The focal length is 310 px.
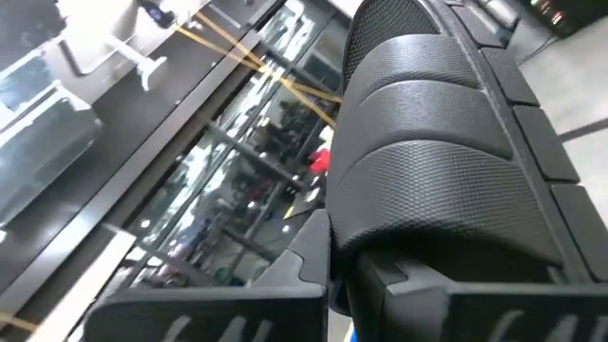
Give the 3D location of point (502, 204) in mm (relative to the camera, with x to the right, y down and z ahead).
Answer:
(47, 8, 75)

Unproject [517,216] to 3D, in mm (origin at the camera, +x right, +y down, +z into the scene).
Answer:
(50, 11, 75)

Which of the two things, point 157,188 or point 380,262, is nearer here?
point 380,262

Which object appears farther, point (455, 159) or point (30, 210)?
point (30, 210)

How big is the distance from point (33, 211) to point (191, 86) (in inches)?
81.35

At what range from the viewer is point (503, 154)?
8.4cm

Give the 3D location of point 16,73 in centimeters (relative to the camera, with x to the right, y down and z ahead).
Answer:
(-179.6, -59.7, 186.2)

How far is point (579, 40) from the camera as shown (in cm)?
216.0

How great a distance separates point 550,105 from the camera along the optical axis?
200.3 centimetres

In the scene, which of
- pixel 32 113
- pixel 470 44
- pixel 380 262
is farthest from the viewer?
pixel 32 113

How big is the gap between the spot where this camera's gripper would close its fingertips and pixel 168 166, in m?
3.74

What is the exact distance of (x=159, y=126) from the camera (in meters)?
3.53

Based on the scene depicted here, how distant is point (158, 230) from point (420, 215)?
3699mm

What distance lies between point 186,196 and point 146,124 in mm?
928

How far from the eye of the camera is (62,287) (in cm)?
276.9

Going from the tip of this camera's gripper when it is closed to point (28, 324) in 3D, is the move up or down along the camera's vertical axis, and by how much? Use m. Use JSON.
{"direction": "down", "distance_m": 1.266}

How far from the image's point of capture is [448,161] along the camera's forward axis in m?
0.08

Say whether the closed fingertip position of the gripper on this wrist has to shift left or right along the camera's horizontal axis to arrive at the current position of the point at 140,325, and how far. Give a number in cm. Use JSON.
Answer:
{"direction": "left", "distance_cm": 3.1}

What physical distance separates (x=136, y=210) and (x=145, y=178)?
362 mm

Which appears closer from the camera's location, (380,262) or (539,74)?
(380,262)

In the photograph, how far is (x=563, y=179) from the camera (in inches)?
3.44

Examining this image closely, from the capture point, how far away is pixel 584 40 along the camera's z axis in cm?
211.2

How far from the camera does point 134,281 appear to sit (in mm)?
3081

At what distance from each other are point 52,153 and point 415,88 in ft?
11.27

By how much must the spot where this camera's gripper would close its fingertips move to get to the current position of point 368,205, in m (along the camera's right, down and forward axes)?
(0.005, -0.009, -0.026)

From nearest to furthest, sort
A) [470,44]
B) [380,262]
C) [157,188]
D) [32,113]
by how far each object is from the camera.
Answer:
1. [380,262]
2. [470,44]
3. [32,113]
4. [157,188]

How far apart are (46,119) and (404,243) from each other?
3.09 m
